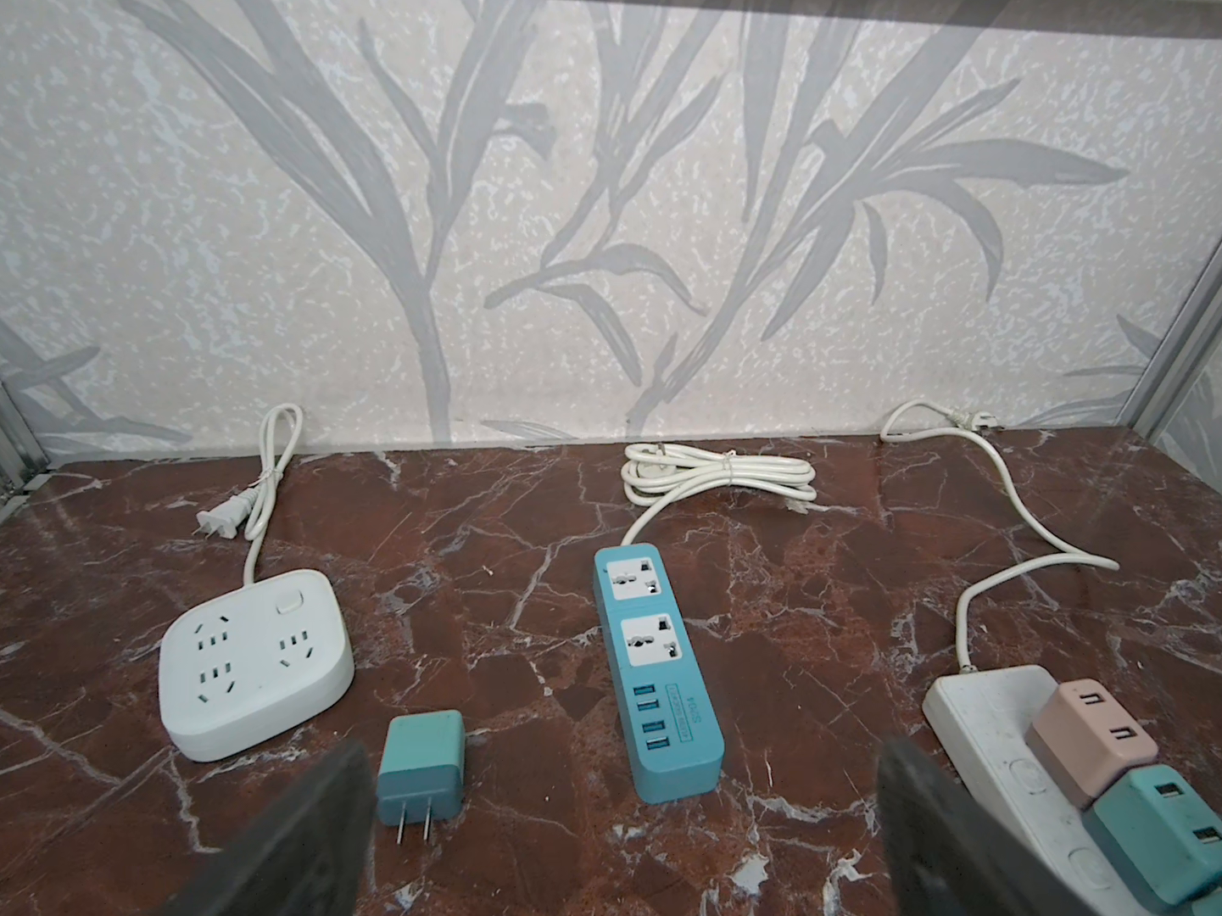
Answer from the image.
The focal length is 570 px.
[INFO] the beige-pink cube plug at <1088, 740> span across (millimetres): 49
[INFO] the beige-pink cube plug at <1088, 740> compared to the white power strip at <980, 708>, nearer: beige-pink cube plug
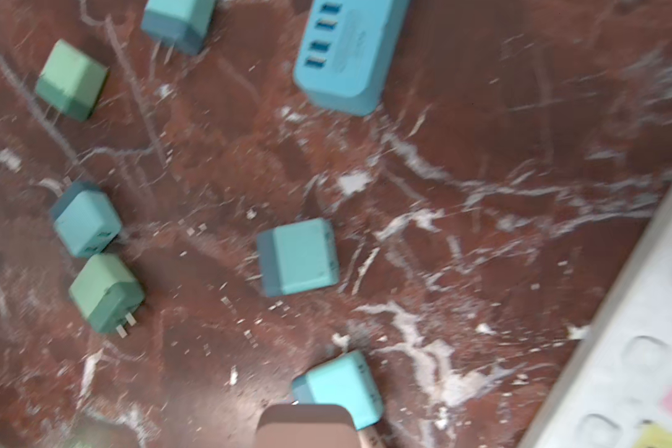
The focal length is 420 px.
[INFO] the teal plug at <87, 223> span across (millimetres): 47
